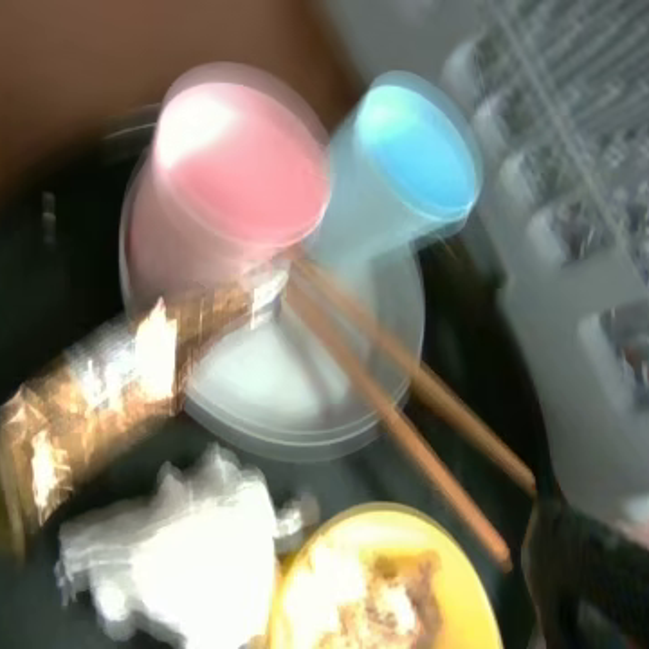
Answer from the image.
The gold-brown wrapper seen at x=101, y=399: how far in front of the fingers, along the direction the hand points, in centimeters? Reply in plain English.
Depth-wise, along the approach, the gold-brown wrapper seen at x=101, y=399 lies in front of the fingers by 13.3 cm.
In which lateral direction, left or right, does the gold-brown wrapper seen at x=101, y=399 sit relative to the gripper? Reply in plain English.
In this image, the gold-brown wrapper seen at x=101, y=399 sits on the gripper's left.
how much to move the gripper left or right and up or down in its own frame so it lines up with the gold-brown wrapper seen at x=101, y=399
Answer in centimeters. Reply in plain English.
The in-plane displacement from the gripper axis to the gold-brown wrapper seen at x=101, y=399 amounts to 5.8 cm to the left and 6.1 cm down.
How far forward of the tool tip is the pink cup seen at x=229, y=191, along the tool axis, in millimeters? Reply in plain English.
Projected onto the approach axis, the distance from the fingertips to the pink cup seen at x=229, y=191 comes to 170 mm.
